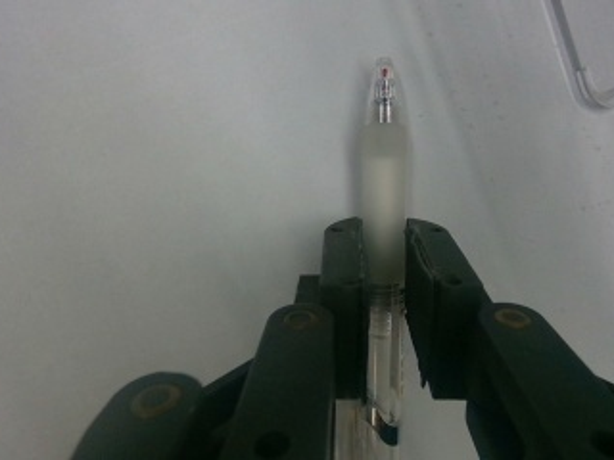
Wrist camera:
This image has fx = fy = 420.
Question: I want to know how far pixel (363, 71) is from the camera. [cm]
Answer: 11.1 cm

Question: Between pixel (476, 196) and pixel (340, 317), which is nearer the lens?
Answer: pixel (340, 317)

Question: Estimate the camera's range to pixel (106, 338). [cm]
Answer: 11.7 cm

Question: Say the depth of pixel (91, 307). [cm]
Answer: 11.6 cm

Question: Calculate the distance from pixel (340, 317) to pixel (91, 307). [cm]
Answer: 7.5 cm

